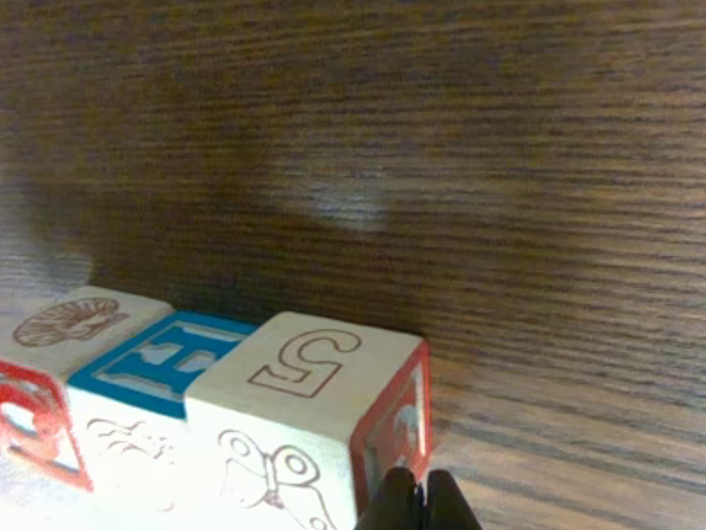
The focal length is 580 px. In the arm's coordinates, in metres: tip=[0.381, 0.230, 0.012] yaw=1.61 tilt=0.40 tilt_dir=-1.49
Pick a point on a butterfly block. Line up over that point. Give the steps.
Butterfly block: pixel (308, 404)
Spot straight below the gripper: (456, 425)
Error right in the image ≈ -0.015 m
Error up in the image ≈ 0.019 m
Image right, in the arm's axes = (cos(yaw), sin(yaw)) = (cos(1.61), sin(1.61)) = (-0.039, 0.999)
Image up, in the arm's axes = (-sin(yaw), cos(yaw)) = (-0.999, -0.039)
Move = error right * image right + error up * image up = -0.015 * (-0.039, 0.999) + 0.019 * (-0.999, -0.039) = (-0.018, -0.016) m
Target = tip + move = (0.381, 0.230) + (-0.018, -0.016) = (0.363, 0.214) m
Length of the move = sqrt((-0.018)^2 + (-0.016)^2) = 0.024 m
Lined up to begin with (within 0.02 m)? 0.024 >= 0.02, so no
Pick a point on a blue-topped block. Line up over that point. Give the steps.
Blue-topped block: pixel (143, 374)
Spot straight below the gripper: (456, 425)
Error right in the image ≈ -0.054 m
Error up in the image ≈ 0.012 m
Image right, in the arm's axes = (cos(yaw), sin(yaw)) = (cos(1.61), sin(1.61)) = (-0.039, 0.999)
Image up, in the arm's axes = (-sin(yaw), cos(yaw)) = (-0.999, -0.039)
Move = error right * image right + error up * image up = -0.054 * (-0.039, 0.999) + 0.012 * (-0.999, -0.039) = (-0.010, -0.054) m
Target = tip + move = (0.381, 0.230) + (-0.010, -0.054) = (0.371, 0.176) m
Length of the move = sqrt((-0.010)^2 + (-0.054)^2) = 0.055 m
Lined up to begin with (within 0.02 m)? 0.055 >= 0.02, so no
